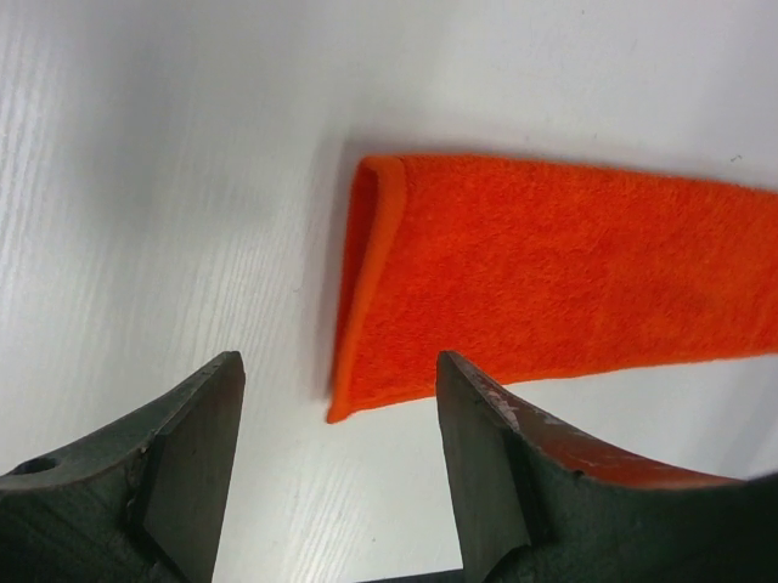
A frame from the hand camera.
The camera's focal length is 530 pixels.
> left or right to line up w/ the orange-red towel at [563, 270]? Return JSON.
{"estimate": "right"}
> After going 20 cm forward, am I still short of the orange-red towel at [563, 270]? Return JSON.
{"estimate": false}
